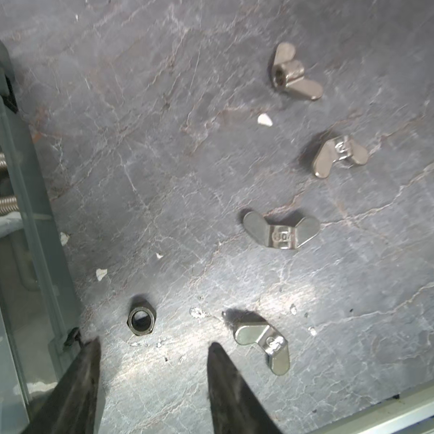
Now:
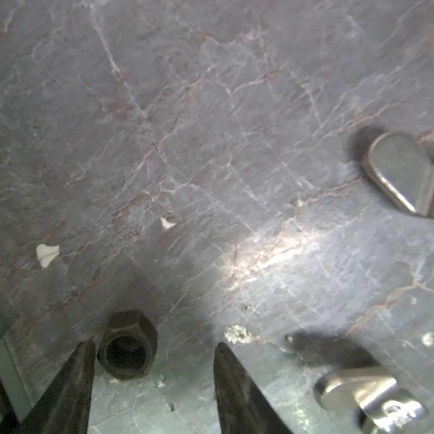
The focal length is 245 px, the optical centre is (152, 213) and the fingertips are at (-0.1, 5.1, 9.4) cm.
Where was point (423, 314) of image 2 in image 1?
[288, 297]
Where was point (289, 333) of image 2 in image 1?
[223, 311]
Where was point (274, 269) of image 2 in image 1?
[212, 276]
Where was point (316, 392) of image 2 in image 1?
[234, 335]
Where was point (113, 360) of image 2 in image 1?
[134, 324]
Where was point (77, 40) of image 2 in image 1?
[118, 178]
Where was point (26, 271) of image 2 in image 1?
[90, 283]
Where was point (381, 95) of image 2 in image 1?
[248, 195]
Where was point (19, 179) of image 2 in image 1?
[89, 237]
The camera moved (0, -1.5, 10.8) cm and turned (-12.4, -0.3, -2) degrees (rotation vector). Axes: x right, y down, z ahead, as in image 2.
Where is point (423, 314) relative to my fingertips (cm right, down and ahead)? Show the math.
Same point in image 1: (288, 297)
Lens distortion: small
Corrected for the turn = (288, 297) rotated by (12.4, 0.3, 2) degrees = (281, 246)
Shift in x = 281 - 423 = -142 px
Pixels from centre = 281 - 152 = 129 px
Depth = (focal length · move right - pixels from centre · move ahead) / shift = (245 · 0 - 129 · 10.8) / (-142) = (0 - 1393.2) / (-142) = -1393.2 / (-142) = 9.8 cm
Right of the camera ≈ 10.8 cm
Down from the camera ≈ 3.8 cm
Offset = (right, down, depth) - fingertips = (10.8, 3.8, 9.8) - (-0.1, 5.1, 9.4) = (10.9, -1.3, 0.4) cm
Would the fingertips close on that exact spot? no
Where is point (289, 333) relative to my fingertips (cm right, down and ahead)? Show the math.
Same point in image 1: (223, 311)
Lens distortion: small, but non-square pixels can throw off triangulation
Depth by eye ≈ 10.0 cm
Right of the camera ≈ 5.6 cm
Down from the camera ≈ 4.6 cm
Offset = (right, down, depth) - fingertips = (5.6, 4.6, 10.0) - (-0.1, 5.1, 9.4) = (5.7, -0.5, 0.6) cm
Would the fingertips close on that exact spot? no
